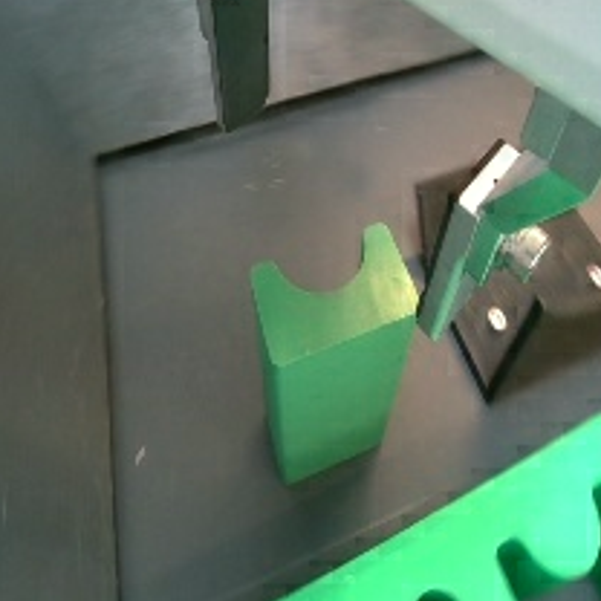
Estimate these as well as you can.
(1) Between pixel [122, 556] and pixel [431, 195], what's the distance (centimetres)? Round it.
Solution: roughly 23 cm
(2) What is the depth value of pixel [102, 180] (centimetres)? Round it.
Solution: roughly 34 cm
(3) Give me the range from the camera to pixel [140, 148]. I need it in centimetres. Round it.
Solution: roughly 35 cm
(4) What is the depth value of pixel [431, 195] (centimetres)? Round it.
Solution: roughly 29 cm
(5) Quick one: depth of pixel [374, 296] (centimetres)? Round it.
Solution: roughly 17 cm
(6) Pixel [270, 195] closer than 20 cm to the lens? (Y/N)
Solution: N
